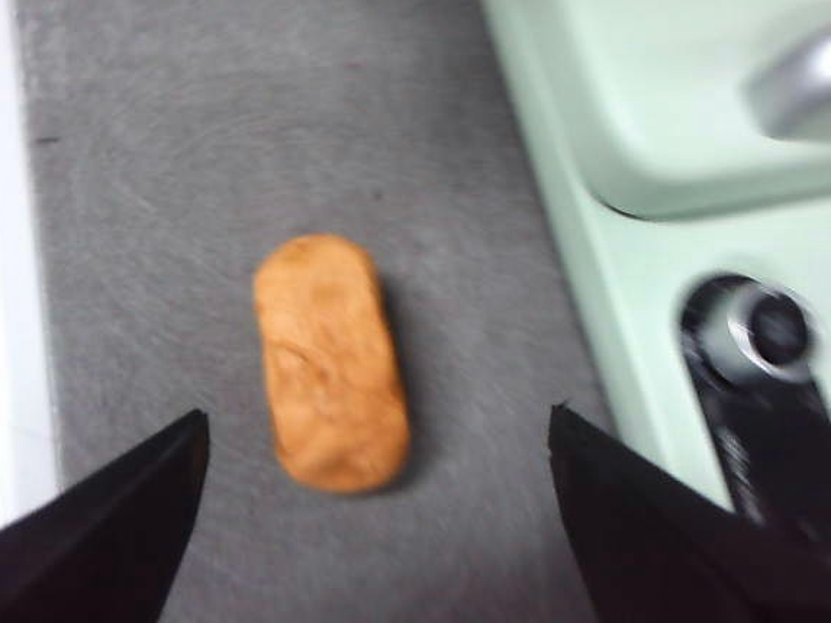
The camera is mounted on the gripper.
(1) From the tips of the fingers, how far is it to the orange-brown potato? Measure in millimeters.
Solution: about 104mm
